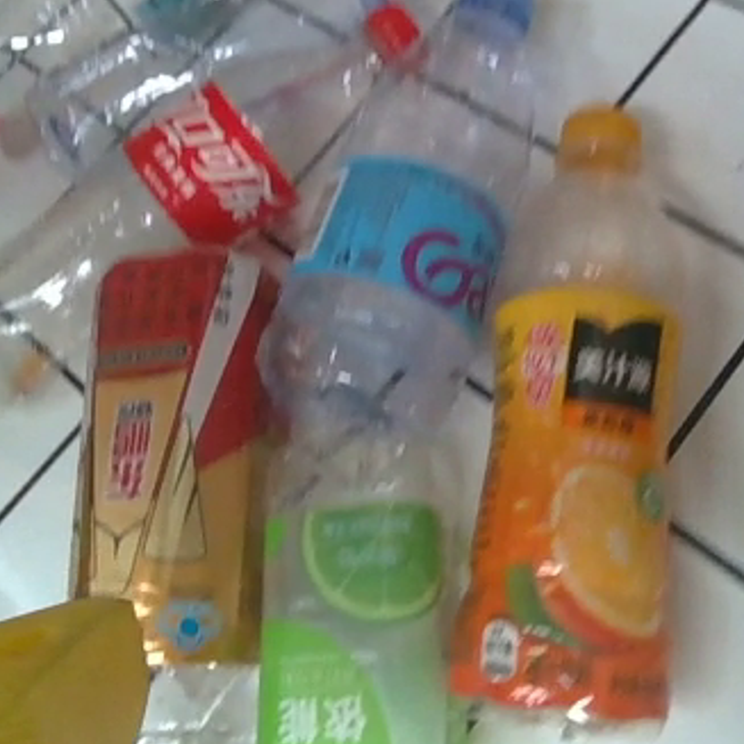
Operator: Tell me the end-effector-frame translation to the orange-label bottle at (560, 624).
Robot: 3.0 centimetres to the right, then 11.0 centimetres down, then 11.0 centimetres forward.
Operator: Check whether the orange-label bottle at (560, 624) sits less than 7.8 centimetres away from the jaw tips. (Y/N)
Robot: N.
